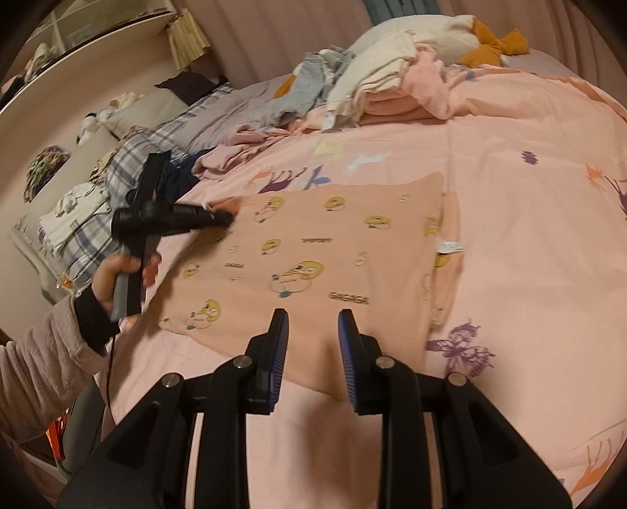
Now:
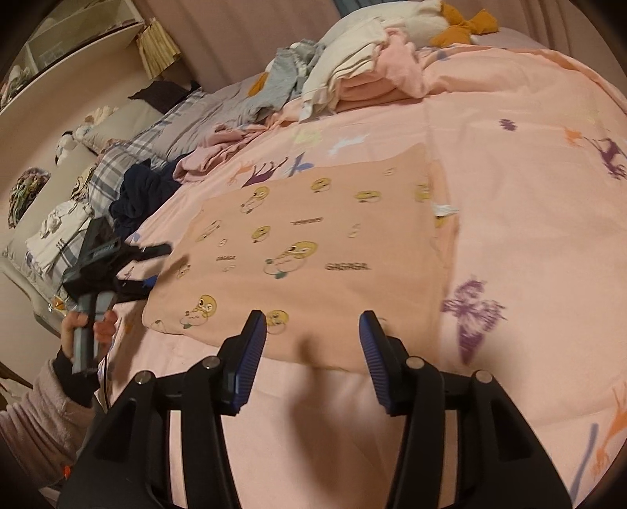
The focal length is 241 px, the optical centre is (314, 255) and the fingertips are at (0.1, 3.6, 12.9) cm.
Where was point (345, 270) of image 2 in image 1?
[346, 298]
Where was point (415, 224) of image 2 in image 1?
[418, 258]
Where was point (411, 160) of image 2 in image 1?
[426, 189]
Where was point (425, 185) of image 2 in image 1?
[435, 219]
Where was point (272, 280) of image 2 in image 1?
[276, 297]
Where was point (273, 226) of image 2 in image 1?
[283, 241]
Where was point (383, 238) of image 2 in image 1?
[386, 270]
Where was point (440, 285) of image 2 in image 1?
[431, 324]
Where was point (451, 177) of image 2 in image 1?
[464, 211]
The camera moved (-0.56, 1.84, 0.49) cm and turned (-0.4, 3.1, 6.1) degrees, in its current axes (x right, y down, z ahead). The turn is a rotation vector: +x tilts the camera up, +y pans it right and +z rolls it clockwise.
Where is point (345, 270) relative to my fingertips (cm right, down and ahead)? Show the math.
Same point in image 1: (346, 298)
Lens distortion: small
Without the rotation = (346, 298) rotated by (0.4, -3.1, -6.1) degrees = (337, 293)
Shift in y = 293 − 270 = 23 px
Pixels from centre = 293 − 255 = 38 px
Depth = (focal length × move down − pixels from centre × move ahead) ÷ shift = (241 × 1.84 − 38 × 0.49) ÷ 23 = (443.44 − 18.62) ÷ 23 = 424.82 ÷ 23 = 18.5 cm
Right of the camera = (x − centre x) × depth ÷ focal length = (345 − 314) × 18.5 ÷ 241 = 2.4 cm
Down from the camera = (y − centre y) × depth ÷ focal length = (270 − 255) × 18.5 ÷ 241 = 1.2 cm
Offset = (right, down, depth) − fingertips = (2.4, 1.2, 18.5) − (0.1, 3.6, 12.9) = (2.3, -2.4, 5.6) cm
Between the fingers? no
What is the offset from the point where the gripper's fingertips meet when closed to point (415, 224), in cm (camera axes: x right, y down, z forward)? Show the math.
Same point in image 1: (418, 258)
Lens distortion: too large to triangulate
Depth by eye ≈ 18.7 cm
Right of the camera ≈ 8.4 cm
Down from the camera ≈ -2.6 cm
Offset = (right, down, depth) − fingertips = (8.4, -2.6, 18.7) − (0.1, 3.6, 12.9) = (8.3, -6.2, 5.8) cm
Between the fingers? no
